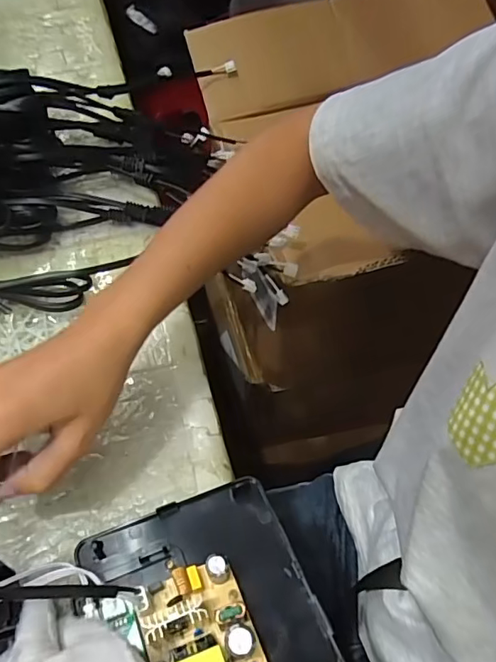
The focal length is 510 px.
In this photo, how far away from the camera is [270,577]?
29.8cm

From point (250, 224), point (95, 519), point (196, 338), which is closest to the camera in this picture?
point (95, 519)

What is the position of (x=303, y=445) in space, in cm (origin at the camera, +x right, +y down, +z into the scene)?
(10.0, 21.7, 95.1)

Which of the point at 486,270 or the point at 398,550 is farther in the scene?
the point at 398,550

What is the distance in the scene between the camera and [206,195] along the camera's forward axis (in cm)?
34.7

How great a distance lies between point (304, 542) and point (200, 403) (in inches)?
8.05

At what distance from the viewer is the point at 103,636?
0.229 metres

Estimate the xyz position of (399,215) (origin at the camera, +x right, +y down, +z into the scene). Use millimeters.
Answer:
(99, -75, 359)

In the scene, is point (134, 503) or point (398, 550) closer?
point (134, 503)

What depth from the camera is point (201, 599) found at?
0.925ft

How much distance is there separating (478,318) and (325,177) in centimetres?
14.8

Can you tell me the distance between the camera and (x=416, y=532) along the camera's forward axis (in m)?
0.314

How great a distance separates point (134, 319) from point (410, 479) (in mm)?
245

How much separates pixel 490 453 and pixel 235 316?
1.934 feet

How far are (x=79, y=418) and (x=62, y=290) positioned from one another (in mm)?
187

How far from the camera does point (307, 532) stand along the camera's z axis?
0.499 m

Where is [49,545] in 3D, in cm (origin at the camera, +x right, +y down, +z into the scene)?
(-13.3, 14.3, 31.6)

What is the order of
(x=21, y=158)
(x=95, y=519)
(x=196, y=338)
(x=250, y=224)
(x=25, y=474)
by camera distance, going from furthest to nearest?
(x=21, y=158) → (x=196, y=338) → (x=250, y=224) → (x=95, y=519) → (x=25, y=474)

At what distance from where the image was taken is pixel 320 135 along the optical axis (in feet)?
1.237

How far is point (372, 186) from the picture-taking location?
35.6cm

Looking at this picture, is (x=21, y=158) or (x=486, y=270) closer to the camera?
(x=486, y=270)

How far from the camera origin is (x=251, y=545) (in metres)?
0.310

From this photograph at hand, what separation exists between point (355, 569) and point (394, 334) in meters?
0.377
